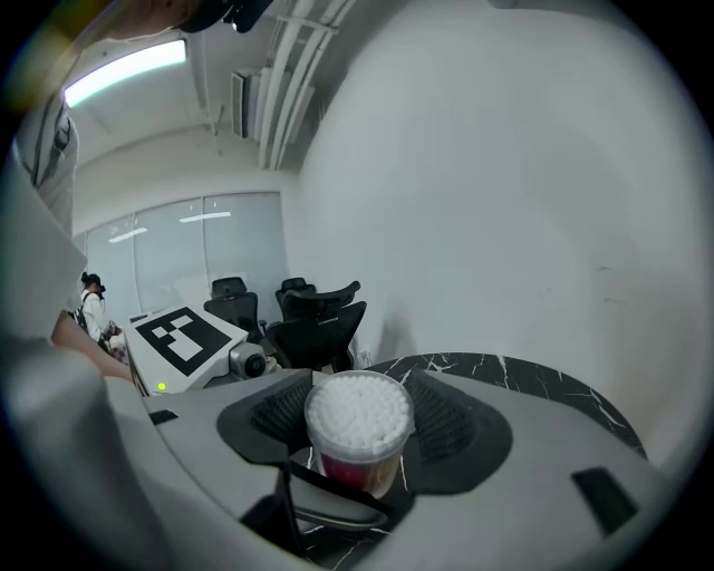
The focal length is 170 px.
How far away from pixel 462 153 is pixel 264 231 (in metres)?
2.54

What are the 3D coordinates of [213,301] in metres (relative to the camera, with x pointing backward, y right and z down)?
(-1.366, -1.446, 0.156)

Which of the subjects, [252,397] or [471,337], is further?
[471,337]

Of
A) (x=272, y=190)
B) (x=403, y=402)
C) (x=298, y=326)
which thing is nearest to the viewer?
(x=403, y=402)

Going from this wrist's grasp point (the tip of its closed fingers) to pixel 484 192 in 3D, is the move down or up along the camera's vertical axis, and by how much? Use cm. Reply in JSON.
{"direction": "up", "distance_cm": 36.6}

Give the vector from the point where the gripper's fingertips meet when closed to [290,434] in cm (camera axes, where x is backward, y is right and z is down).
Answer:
(4.1, -2.8, 2.3)

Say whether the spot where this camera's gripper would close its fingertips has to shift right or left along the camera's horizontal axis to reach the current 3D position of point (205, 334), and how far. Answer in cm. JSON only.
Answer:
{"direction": "left", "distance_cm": 11.0}

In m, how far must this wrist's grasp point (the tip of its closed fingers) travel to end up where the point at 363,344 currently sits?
1.32

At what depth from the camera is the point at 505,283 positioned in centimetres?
44.6

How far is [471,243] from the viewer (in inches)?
20.89

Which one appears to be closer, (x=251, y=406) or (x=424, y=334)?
(x=251, y=406)

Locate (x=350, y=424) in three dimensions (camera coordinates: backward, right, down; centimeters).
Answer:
(-7.0, -0.4, 6.9)

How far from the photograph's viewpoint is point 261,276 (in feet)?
7.38

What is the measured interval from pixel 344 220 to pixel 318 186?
751 millimetres

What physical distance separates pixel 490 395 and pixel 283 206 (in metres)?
2.89

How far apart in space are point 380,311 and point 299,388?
3.379 ft

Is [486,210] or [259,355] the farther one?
[486,210]

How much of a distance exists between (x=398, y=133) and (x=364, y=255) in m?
0.76

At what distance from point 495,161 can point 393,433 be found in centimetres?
70.9

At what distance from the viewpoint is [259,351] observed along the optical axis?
0.365 feet

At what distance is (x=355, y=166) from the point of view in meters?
1.06

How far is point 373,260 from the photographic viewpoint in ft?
3.50

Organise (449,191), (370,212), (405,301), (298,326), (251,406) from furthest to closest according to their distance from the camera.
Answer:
1. (370,212)
2. (405,301)
3. (298,326)
4. (449,191)
5. (251,406)

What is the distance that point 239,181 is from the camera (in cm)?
198.8

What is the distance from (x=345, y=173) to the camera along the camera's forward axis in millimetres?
1186

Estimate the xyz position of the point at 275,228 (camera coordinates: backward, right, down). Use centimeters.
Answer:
(-231.2, -126.9, -87.2)

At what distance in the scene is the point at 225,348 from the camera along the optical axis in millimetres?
99
